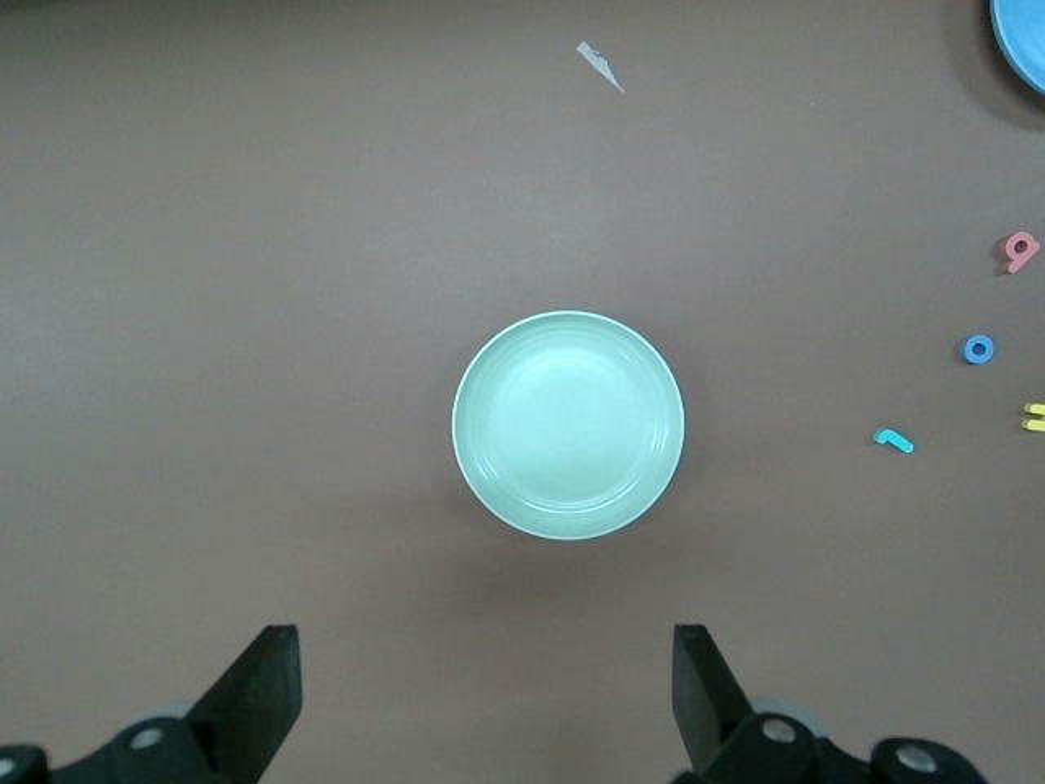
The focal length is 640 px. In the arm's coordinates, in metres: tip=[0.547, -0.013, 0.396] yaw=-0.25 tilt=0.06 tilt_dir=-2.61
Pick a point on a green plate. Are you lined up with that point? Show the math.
Green plate: at (567, 407)
Spot straight below the gripper: (535, 411)
Offset right in the picture ≈ 0.028 m
Offset up in the picture ≈ 0.003 m
Picture right, in the arm's axes = (cos(yaw), sin(yaw)) = (cos(-0.25), sin(-0.25)) = (0.969, -0.247)
Picture up, in the arm's axes = (-sin(yaw), cos(yaw)) = (0.247, 0.969)
Move = offset right · picture right + offset up · picture up = 0.028 · (0.969, -0.247) + 0.003 · (0.247, 0.969) = (0.028, -0.004) m
Goal = tip + move = (0.547, -0.013) + (0.028, -0.004) = (0.575, -0.017) m
Length of the move = √(0.028² + (-0.004)²) = 0.028 m
Lined up (within 0.02 m)? 0.028 ≥ 0.02, so no
